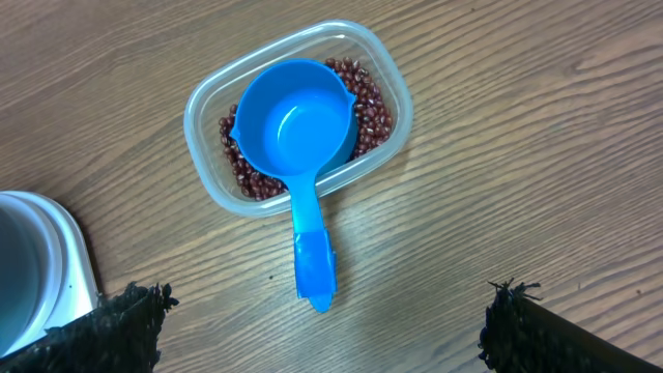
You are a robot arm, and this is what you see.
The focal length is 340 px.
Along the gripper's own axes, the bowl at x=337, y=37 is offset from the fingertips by 1 centimeter to the right, 7 centimeters up and 21 centimeters forward.
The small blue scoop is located 20 centimeters from the end effector's fingertips.
